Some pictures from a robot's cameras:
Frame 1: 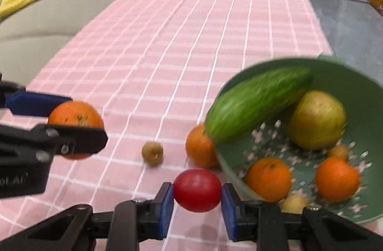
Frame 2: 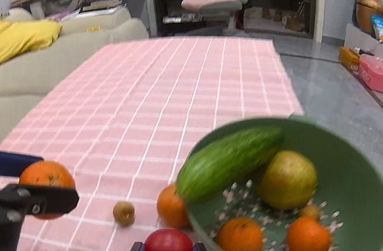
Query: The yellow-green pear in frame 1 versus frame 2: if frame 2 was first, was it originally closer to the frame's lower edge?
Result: Yes.
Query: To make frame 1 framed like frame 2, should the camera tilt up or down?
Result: Up.
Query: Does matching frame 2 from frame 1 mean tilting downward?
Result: No.
